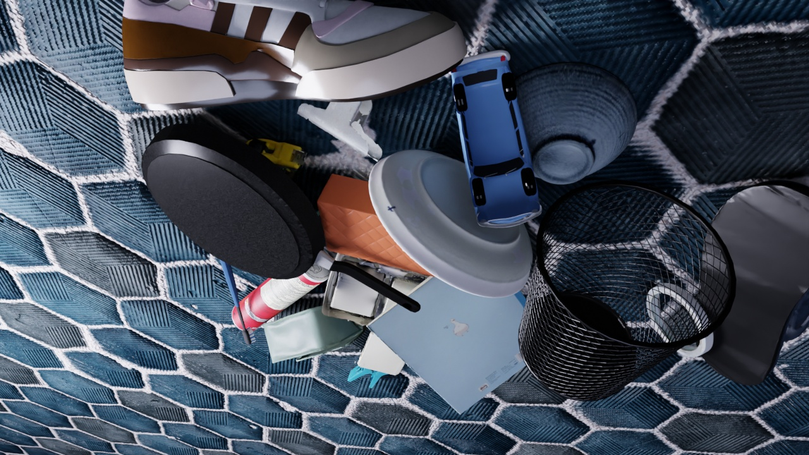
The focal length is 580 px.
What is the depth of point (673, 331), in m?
0.69
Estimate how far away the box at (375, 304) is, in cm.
77.0
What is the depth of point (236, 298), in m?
0.82
